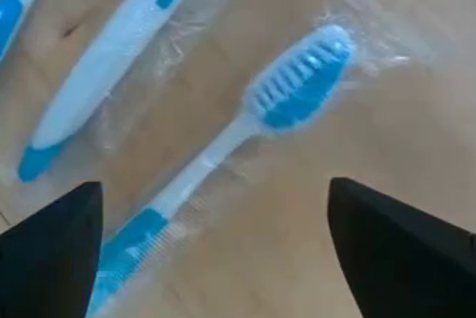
**Question:** the 3d offset from hand to the toothbrush at <135, 23> in hand frame
Measure in m.
**Answer:** 0.023 left / 0.039 up / 0.023 forward

